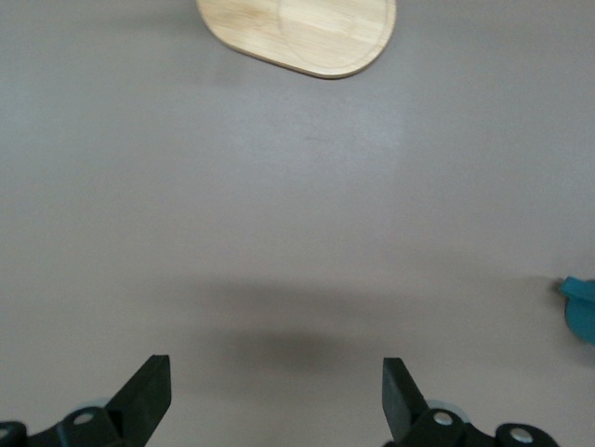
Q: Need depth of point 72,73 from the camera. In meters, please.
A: It's 0.405 meters away.
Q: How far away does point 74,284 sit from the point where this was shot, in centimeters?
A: It's 42.2 centimeters away.
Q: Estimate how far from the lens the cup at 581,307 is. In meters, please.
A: Roughly 0.391 meters.
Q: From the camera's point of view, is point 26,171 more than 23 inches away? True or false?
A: false
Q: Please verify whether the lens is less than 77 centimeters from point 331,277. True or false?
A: true
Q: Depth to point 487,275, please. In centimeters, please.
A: Point 487,275 sits about 41.0 centimeters away.
